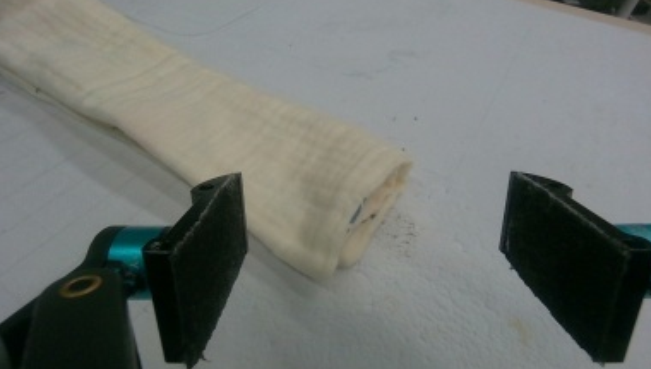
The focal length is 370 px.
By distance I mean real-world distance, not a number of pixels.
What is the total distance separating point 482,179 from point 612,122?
108mm

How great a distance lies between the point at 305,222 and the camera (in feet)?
0.496

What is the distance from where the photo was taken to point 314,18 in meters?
0.305

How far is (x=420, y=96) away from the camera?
0.775ft

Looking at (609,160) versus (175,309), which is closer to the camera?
(175,309)

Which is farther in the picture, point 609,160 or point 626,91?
point 626,91

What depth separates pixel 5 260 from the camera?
0.516 ft

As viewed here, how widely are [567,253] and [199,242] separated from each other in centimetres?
7.6

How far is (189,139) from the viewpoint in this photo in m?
0.176

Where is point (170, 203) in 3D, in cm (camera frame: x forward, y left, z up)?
(17.7, 7.3, -0.9)

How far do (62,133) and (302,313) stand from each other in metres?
0.171

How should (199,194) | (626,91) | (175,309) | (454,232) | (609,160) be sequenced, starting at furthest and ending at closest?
1. (626,91)
2. (609,160)
3. (454,232)
4. (199,194)
5. (175,309)

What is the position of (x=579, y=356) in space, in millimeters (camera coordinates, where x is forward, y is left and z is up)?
(134, -94, -63)

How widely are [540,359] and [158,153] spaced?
7.00 inches

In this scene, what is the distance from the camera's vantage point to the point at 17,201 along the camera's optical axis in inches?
6.98

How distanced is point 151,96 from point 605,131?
0.261 m

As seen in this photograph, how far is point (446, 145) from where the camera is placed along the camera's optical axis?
8.16 inches

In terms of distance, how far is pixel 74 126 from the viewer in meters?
0.213

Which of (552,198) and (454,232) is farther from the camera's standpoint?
(454,232)

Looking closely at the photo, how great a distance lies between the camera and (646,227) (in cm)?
7.3

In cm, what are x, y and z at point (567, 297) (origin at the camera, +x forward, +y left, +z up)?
(7.6, -5.1, -2.4)

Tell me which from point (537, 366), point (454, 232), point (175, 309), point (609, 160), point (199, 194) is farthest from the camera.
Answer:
point (609, 160)

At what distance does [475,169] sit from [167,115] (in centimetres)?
16.1
